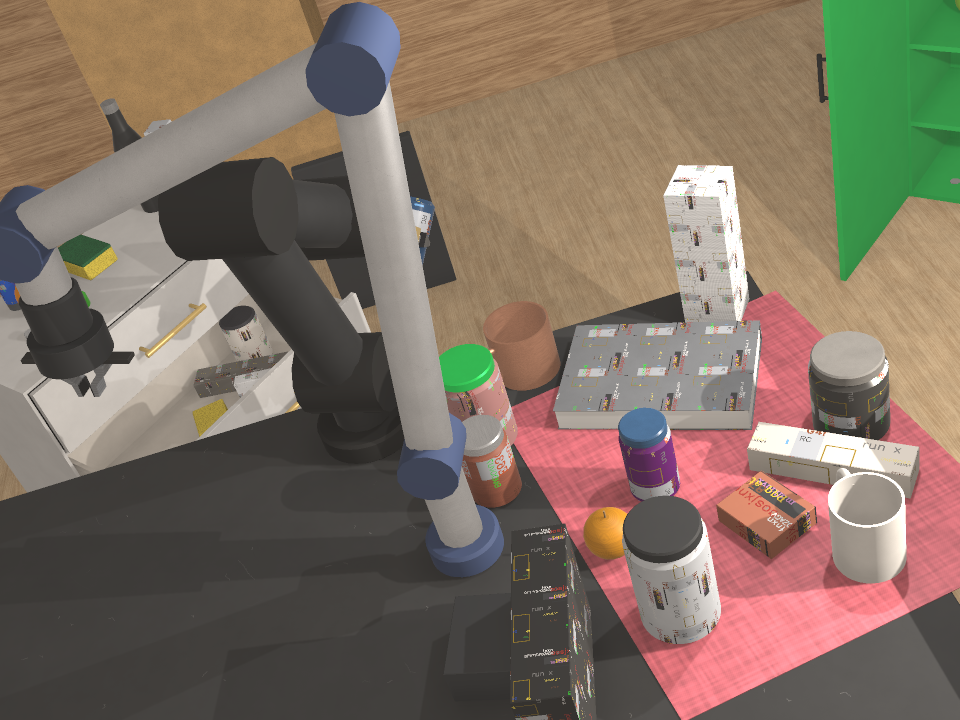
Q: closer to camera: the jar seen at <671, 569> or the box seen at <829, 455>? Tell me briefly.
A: It looks like the jar is nearer.
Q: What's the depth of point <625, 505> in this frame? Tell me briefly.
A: Roughly 1.45 m from the viewpoint.
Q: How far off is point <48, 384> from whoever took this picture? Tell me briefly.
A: Close to 2.04 m.
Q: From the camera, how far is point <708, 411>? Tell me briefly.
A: That's 1.49 m.
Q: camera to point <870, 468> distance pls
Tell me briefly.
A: 1.36 m, roughly.
